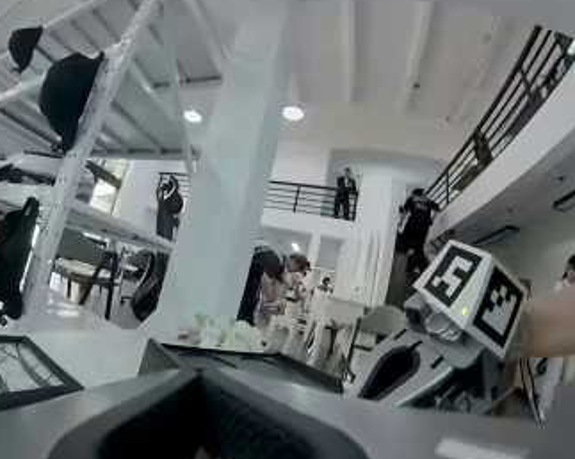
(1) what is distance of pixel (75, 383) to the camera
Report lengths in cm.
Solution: approx. 21.0 centimeters
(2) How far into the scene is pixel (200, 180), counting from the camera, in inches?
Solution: approx. 35.7 inches
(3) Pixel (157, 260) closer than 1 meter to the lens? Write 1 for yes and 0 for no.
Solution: 0
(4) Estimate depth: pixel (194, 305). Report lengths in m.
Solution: approx. 0.789 meters
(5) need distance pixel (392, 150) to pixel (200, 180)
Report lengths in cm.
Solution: approx. 706.6 centimeters
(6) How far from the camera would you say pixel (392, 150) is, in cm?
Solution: approx. 701.0 centimeters
